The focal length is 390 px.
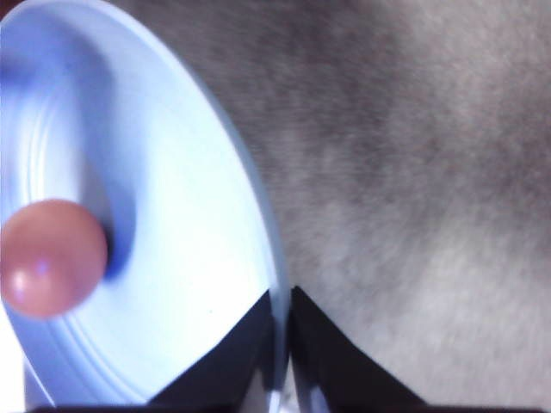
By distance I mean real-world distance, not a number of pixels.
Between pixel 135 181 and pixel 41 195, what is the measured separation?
65mm

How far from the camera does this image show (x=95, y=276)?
175mm

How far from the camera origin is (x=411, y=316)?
0.525 feet

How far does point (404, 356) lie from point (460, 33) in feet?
0.42

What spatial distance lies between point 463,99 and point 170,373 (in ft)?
0.53

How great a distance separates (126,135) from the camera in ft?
0.52

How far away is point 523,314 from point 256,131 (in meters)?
0.13

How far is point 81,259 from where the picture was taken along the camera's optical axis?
0.17 m

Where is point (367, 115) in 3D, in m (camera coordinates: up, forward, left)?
(0.036, 0.157, -0.034)

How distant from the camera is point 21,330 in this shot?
199 mm

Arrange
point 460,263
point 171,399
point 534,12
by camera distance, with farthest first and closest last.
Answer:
1. point 460,263
2. point 534,12
3. point 171,399

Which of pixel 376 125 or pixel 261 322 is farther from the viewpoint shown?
pixel 376 125

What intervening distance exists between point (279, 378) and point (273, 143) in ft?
0.36

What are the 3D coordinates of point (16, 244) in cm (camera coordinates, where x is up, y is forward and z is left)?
(-1.6, 15.9, 10.9)

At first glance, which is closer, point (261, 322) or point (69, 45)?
point (261, 322)

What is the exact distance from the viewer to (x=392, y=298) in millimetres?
163

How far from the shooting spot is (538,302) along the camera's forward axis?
0.440ft

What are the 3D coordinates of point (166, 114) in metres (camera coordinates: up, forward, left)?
(0.033, 0.142, 0.042)

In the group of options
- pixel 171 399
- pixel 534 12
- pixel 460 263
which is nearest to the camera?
pixel 171 399

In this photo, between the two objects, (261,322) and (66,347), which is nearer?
(261,322)

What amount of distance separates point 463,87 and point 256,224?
92 mm

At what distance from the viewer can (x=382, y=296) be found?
0.544ft

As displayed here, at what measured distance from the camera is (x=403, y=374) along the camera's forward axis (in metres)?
0.17
